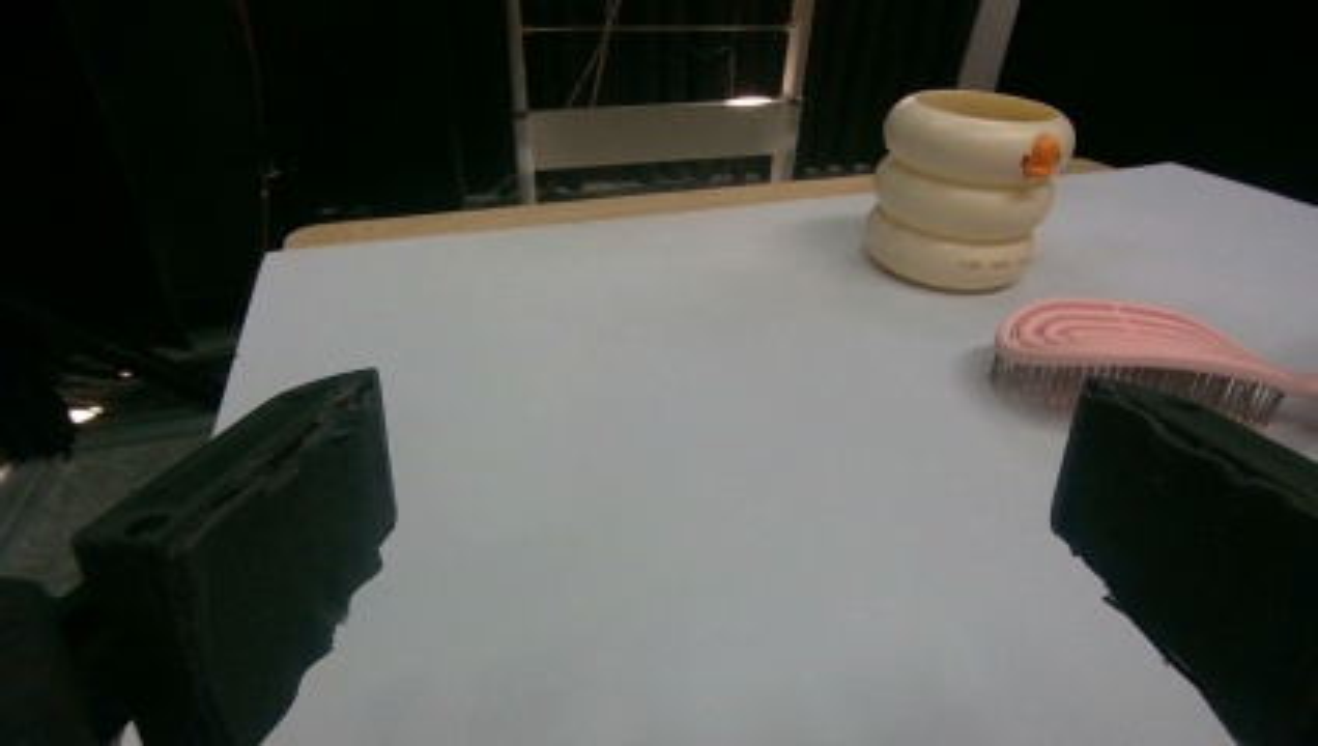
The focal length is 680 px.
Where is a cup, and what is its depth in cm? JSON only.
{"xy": [980, 144], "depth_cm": 35.7}
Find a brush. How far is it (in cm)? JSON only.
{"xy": [1067, 340], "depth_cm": 30.3}
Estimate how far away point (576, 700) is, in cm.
18.8
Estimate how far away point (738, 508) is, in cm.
25.2
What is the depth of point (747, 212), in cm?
51.1
